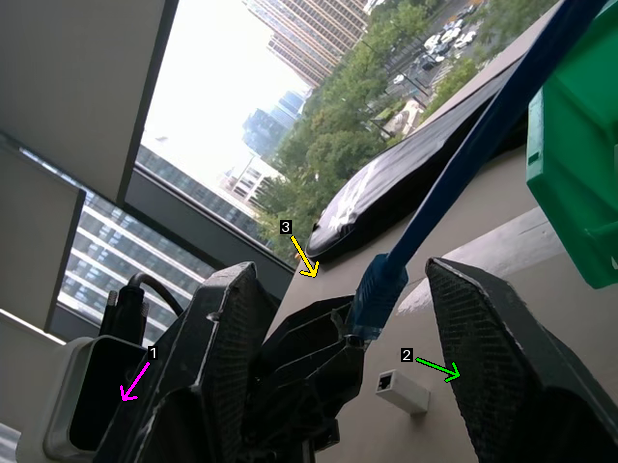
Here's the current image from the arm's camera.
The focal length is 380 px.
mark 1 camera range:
0.062 metres
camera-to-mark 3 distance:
0.675 metres
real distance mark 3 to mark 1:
0.617 metres
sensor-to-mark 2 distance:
0.084 metres
